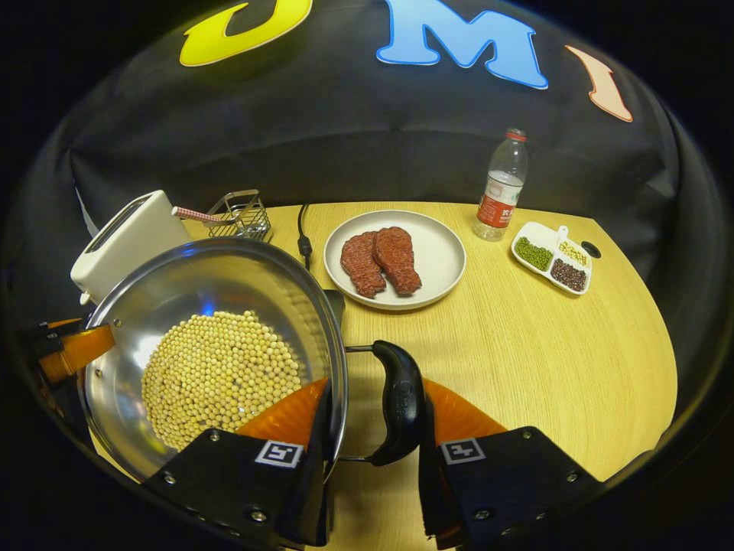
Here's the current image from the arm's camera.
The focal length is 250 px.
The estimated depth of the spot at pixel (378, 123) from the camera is 36.3 centimetres.
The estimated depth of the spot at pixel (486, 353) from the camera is 25.4 centimetres.
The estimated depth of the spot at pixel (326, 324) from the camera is 12.8 centimetres.
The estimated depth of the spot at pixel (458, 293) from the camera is 32.3 centimetres.
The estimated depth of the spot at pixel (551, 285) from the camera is 31.4 centimetres.
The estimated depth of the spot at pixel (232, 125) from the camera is 32.1 centimetres.
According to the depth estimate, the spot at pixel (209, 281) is 19.8 centimetres from the camera.
